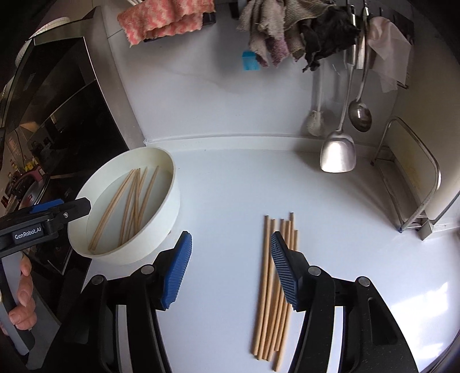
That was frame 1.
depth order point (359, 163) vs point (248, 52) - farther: point (359, 163)
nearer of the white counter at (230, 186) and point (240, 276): point (240, 276)
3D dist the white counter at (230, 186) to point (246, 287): 209 mm
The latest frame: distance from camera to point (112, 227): 308 mm
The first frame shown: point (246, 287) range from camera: 239 mm
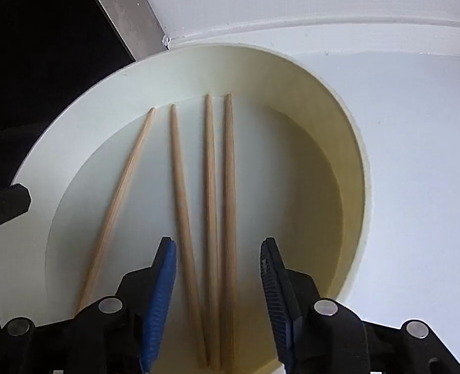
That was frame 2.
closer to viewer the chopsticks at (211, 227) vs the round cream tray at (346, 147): the round cream tray
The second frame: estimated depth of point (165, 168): 260 mm
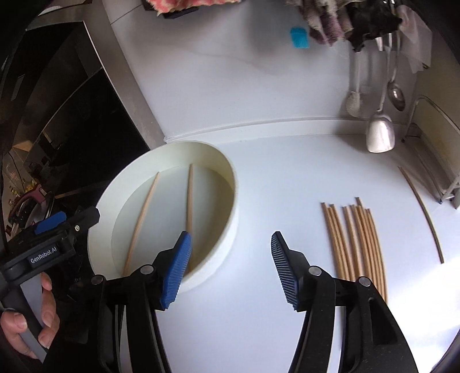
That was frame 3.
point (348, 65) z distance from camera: 233 mm
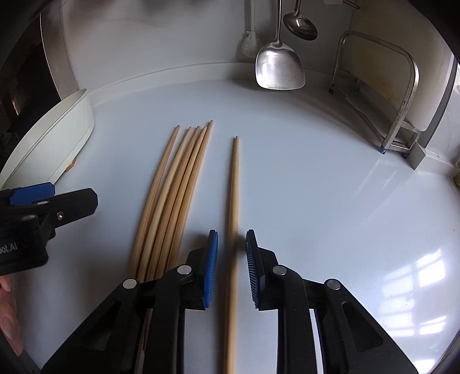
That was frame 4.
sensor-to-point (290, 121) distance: 223 mm
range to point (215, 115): 234 mm
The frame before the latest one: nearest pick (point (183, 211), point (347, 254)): point (347, 254)
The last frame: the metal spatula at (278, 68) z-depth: 247 mm
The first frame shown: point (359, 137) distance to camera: 353 mm
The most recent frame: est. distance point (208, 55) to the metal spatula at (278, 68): 164 mm
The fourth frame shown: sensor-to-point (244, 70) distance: 316 mm
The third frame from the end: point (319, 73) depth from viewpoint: 307 mm
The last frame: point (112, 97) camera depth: 338 mm
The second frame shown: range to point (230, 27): 329 mm
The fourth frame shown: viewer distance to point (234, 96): 274 mm
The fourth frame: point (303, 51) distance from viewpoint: 266 mm
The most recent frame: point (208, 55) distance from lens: 294 mm
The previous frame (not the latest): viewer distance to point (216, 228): 258 mm
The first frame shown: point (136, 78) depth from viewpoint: 328 mm
